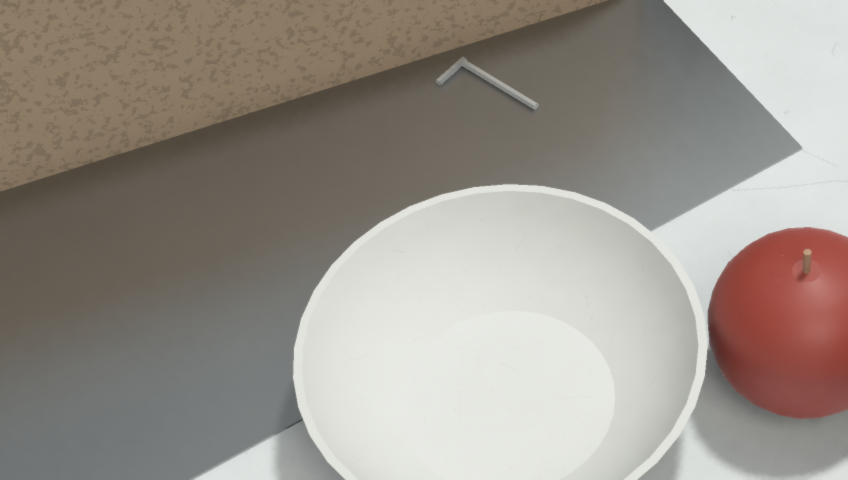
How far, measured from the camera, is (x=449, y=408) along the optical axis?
71.2 cm

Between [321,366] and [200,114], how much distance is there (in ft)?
0.494

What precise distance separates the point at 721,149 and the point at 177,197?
211mm

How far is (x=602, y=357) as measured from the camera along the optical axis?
0.716 meters

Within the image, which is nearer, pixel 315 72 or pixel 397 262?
pixel 397 262

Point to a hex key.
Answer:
[487, 78]

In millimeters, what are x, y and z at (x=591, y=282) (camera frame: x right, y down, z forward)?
(60, 15, 724)

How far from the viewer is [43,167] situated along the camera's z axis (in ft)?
2.629

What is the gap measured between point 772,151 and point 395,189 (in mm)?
144

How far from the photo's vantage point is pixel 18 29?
74.3 centimetres

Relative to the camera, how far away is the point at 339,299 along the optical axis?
2.342ft

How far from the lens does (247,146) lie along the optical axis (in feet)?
2.633

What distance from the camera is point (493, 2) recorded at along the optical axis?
807mm

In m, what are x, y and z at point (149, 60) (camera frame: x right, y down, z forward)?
(-0.105, -0.069, 0.775)

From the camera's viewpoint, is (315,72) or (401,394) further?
(315,72)

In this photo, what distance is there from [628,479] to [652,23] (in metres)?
0.236

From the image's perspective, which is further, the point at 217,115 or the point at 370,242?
the point at 217,115

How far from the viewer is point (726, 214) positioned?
755 millimetres
